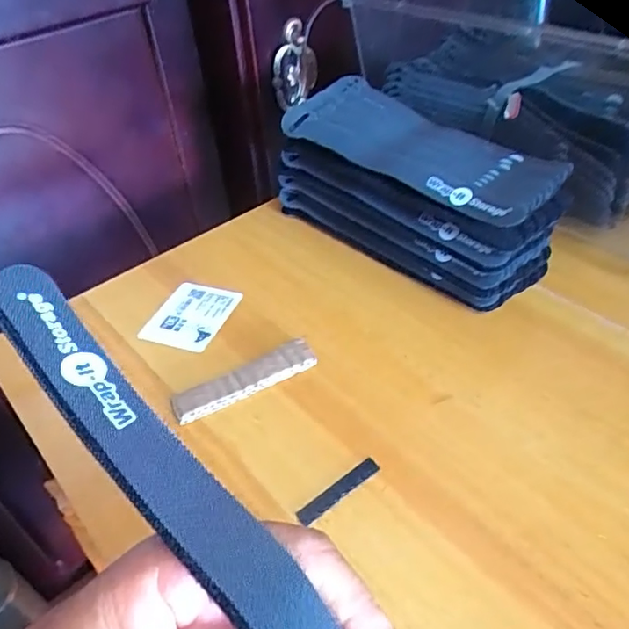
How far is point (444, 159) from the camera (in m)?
0.378
